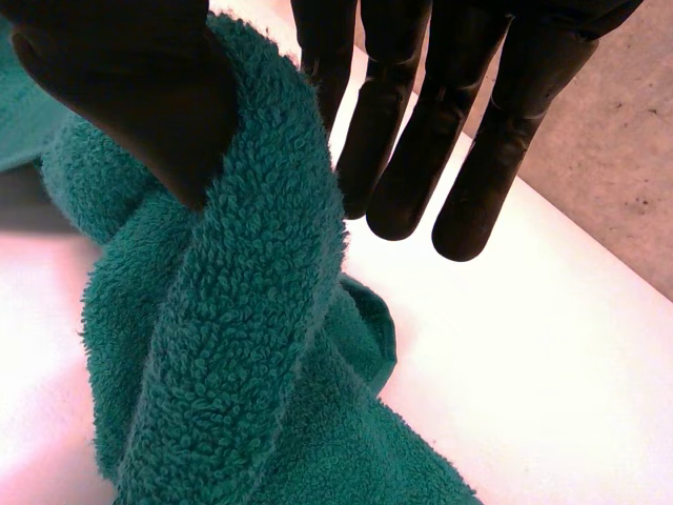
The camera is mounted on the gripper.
Input: I'd like the distance from the camera to the spot at pixel (x=528, y=287). [millimetres]
Output: 479 millimeters
Input: What is the depth value of the spot at pixel (x=582, y=397) (millimetres)?
Output: 407 millimeters
Input: Compare the depth of the spot at pixel (x=573, y=338) and the spot at pixel (x=641, y=277). Which is farther?
Output: The spot at pixel (x=641, y=277)
Input: Seen from the camera, which is farther off, the spot at pixel (x=639, y=350) or the spot at pixel (x=621, y=161)?
Output: The spot at pixel (x=621, y=161)
